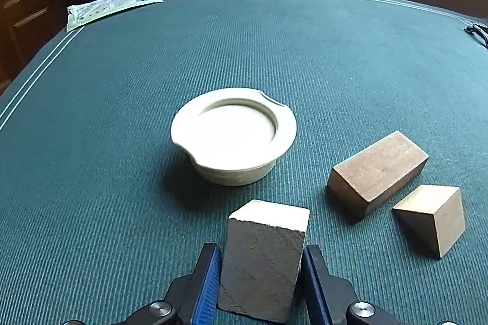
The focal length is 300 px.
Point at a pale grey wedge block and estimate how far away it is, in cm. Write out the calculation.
Location: (265, 266)
Edge pixels: (223, 253), (300, 267)
Size in pixels = √((300 − 223)² + (267 − 253)²) = 78 px
Actual size ≈ 2.9 cm
Distance = focal length × actual size ÷ size in pixels = 300 × 2.9 ÷ 78 = 11.2 cm
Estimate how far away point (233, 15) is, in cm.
31.4
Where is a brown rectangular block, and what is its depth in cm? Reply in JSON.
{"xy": [378, 174], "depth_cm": 14.5}
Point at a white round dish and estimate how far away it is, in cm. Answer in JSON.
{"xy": [233, 134], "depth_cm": 15.4}
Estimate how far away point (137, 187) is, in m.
0.155
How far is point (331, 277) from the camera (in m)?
0.096
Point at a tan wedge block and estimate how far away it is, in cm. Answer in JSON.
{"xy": [434, 218], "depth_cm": 12.3}
